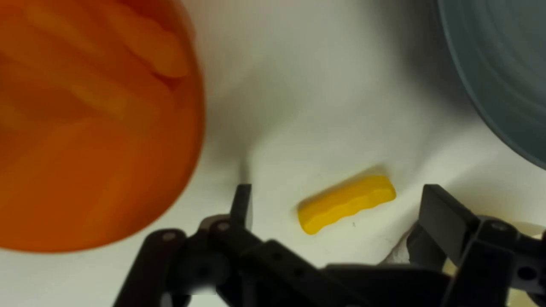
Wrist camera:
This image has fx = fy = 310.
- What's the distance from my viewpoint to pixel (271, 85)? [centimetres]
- About 14.5 cm from the camera.
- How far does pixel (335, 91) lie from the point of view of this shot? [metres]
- It's 0.149 m away.
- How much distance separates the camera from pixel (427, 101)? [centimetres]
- It's roughly 15.6 cm from the lens.
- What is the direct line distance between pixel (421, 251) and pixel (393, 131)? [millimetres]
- The distance is about 85 mm.
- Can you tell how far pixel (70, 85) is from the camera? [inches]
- The depth is 3.9 in.
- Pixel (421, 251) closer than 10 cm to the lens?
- nope
